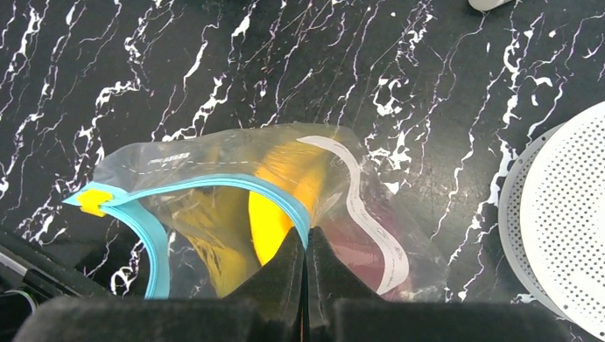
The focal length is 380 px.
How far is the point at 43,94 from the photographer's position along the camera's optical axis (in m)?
0.498

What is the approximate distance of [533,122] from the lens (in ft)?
1.184

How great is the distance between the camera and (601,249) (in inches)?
10.94

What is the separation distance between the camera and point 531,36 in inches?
14.61

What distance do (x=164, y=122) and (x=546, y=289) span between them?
417 mm

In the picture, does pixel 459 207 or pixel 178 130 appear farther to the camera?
pixel 178 130

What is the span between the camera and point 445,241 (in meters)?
0.366

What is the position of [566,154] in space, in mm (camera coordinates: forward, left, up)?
(291, -208, 13)

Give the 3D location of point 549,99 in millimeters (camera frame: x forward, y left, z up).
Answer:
(360, -238, 69)

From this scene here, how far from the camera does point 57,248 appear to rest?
46.6cm

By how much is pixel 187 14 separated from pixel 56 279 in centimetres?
35.9

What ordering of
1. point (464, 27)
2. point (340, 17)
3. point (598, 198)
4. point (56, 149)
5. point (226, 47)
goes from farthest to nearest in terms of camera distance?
point (56, 149)
point (226, 47)
point (340, 17)
point (464, 27)
point (598, 198)

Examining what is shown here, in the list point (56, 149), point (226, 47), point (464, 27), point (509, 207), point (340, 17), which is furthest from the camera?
point (56, 149)

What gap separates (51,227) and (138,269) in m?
0.135

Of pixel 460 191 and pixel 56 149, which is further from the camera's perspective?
pixel 56 149

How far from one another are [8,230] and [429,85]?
21.32 inches

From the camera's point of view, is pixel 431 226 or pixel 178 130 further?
pixel 178 130

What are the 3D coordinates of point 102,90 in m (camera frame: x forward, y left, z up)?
(0.478, 0.249, 0.100)

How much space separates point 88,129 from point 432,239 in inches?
16.72

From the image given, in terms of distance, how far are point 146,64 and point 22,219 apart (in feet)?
0.833

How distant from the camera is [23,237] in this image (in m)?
0.480

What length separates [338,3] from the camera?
42.1cm

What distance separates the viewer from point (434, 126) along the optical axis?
38.2 cm
